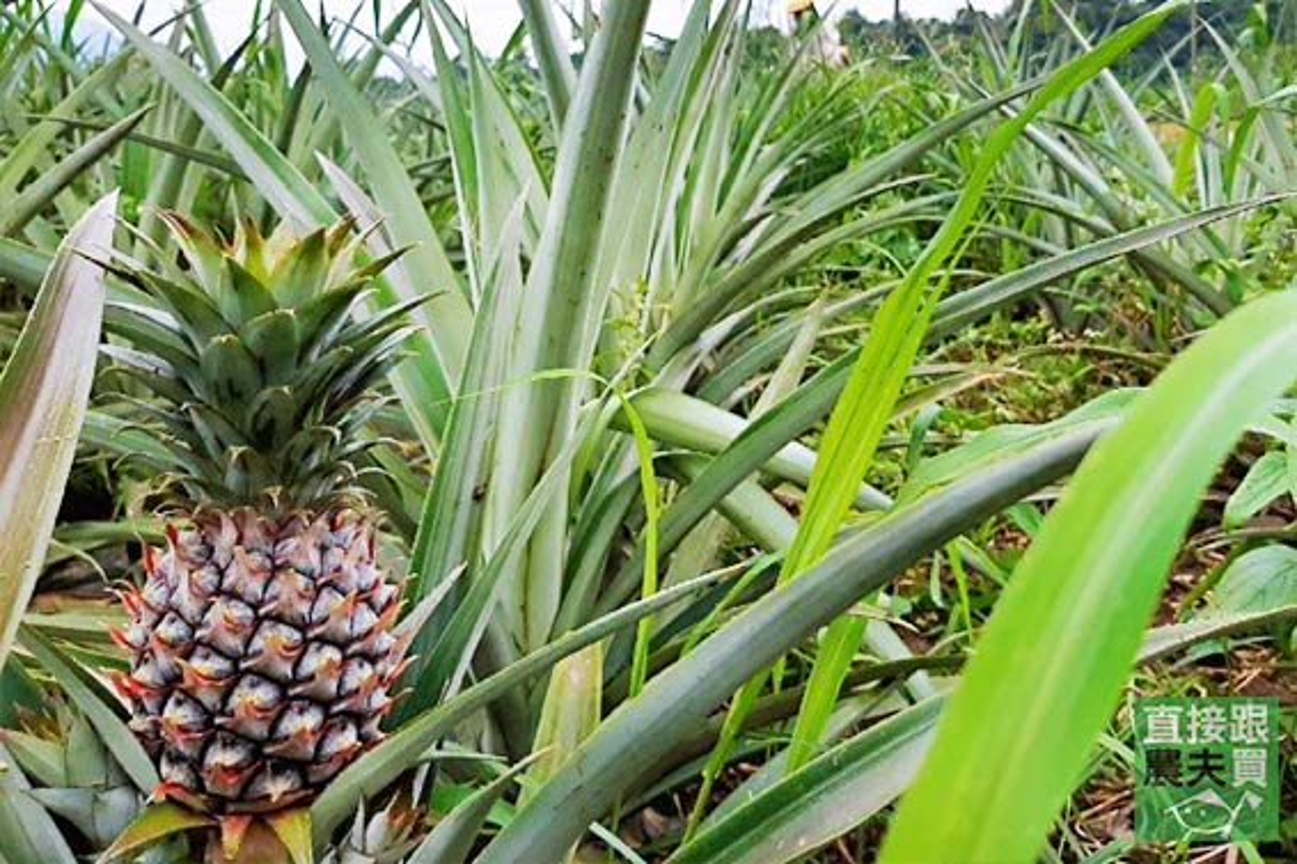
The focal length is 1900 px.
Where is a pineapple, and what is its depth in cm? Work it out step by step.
Position in the image: (260, 516)
Edge pixels: (255, 228), (260, 810)
Apparent span = √((260 - 255)² + (810 - 228)²) = 582 px
Physical span ≈ 23.9 cm
Distance = focal length · physical span / apparent span = 1900 · 23.9 / 582 = 78.0 cm
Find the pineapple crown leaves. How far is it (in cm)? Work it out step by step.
Position in the image: (257, 363)
Edge pixels: (248, 221), (262, 505)
Apparent span = √((262 - 248)² + (505 - 221)²) = 284 px
Physical span ≈ 11.6 cm
Distance = focal length · physical span / apparent span = 1900 · 11.6 / 284 = 77.6 cm
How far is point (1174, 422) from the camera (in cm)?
46.7
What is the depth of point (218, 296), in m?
0.763
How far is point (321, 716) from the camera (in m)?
0.785
